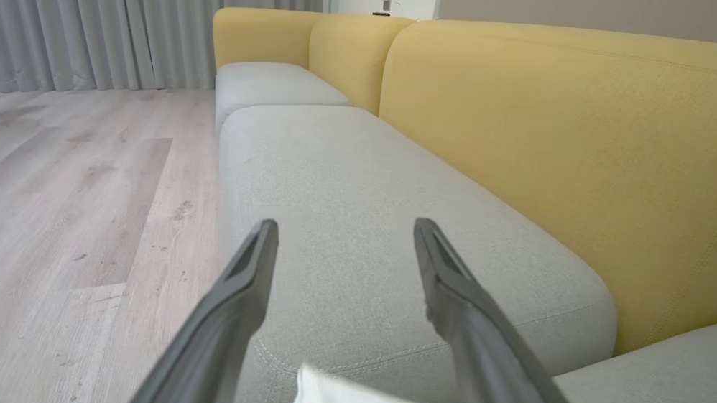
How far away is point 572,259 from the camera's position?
0.61m

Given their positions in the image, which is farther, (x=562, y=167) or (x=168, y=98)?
(x=168, y=98)

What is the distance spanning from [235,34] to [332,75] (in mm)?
855

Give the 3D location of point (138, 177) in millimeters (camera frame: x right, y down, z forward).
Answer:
(-940, -101, 1452)

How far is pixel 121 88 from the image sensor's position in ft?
9.28

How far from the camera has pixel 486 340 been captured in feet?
0.22

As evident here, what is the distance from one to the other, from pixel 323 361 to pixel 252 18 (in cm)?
238.2

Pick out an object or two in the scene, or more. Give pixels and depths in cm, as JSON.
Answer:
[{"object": "yellow backrest", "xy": [569, 146], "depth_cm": 64.6}]

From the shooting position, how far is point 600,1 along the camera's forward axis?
88.9 centimetres

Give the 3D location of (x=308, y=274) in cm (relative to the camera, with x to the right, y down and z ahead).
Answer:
(-6.9, 10.1, 47.9)

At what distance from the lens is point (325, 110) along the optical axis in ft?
4.21

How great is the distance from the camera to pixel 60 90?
2.66 metres

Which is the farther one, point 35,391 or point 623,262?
point 35,391

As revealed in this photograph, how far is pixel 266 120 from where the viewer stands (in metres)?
1.11

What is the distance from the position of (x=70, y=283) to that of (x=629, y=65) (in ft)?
4.38

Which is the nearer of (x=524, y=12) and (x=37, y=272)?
(x=37, y=272)

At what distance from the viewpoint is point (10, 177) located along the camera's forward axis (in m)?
1.36

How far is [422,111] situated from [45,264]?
47.22 inches
